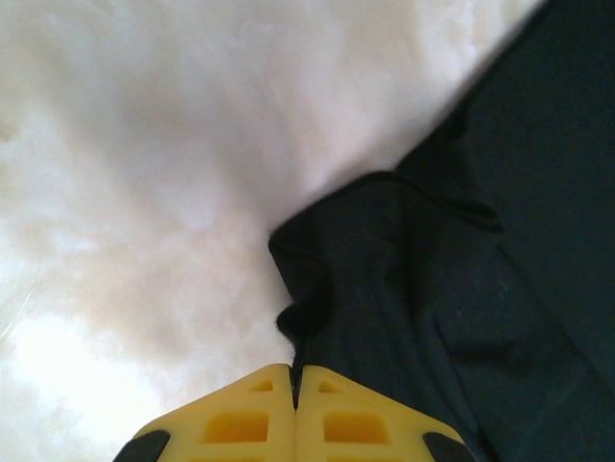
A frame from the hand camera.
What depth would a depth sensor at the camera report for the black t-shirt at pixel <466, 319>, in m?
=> Roughly 0.187 meters from the viewpoint.
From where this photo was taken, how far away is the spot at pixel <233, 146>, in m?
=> 0.127 meters, roughly.
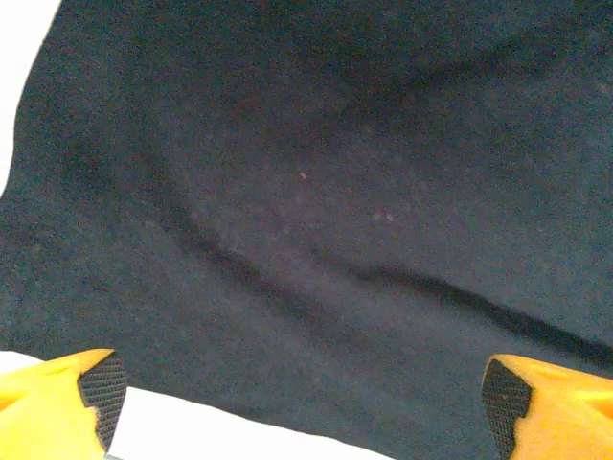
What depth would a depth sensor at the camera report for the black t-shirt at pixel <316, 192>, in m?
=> Roughly 0.151 meters from the viewpoint.
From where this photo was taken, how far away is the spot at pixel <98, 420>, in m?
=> 0.084 meters, roughly.
